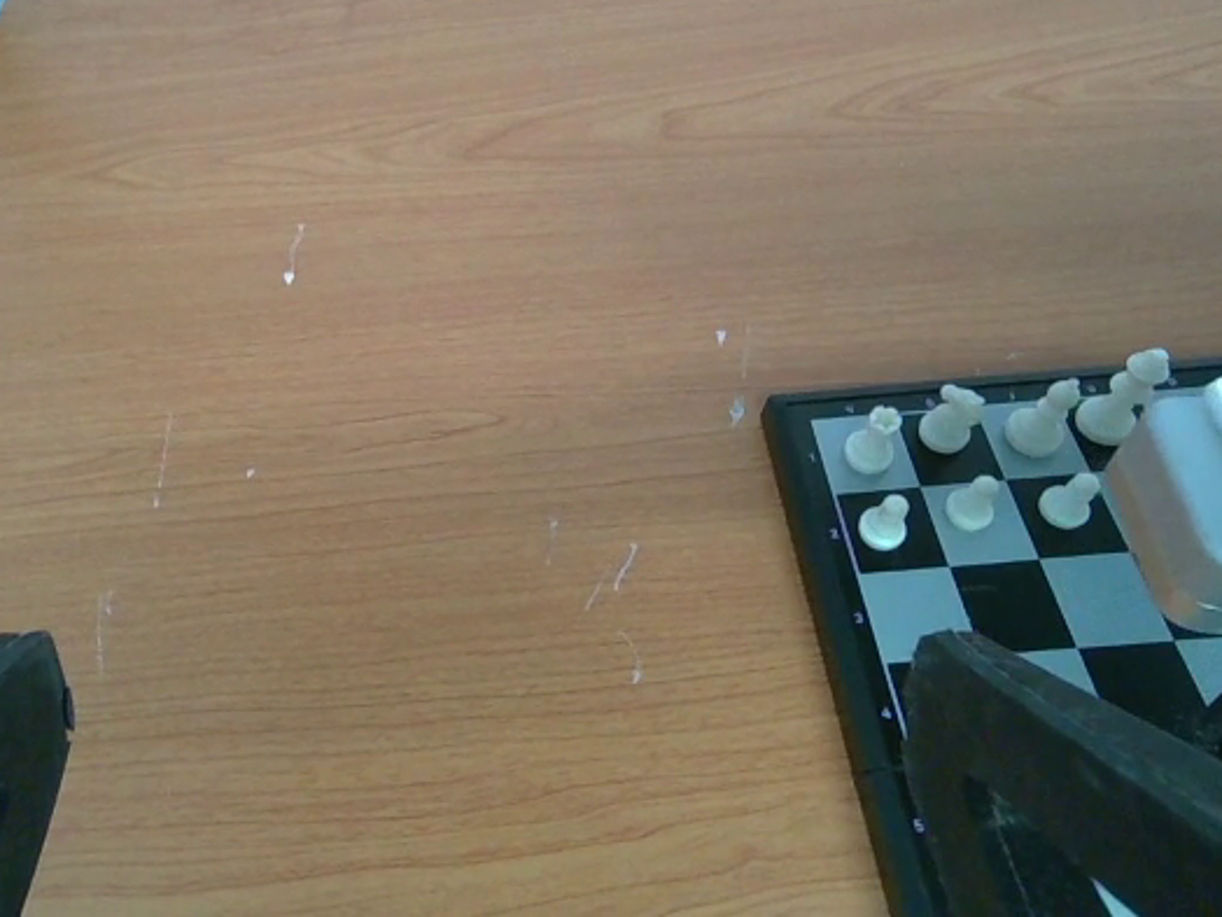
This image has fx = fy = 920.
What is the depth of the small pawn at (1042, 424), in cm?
32.2
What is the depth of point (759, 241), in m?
0.434
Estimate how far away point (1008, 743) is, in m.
0.076
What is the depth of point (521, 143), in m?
0.486
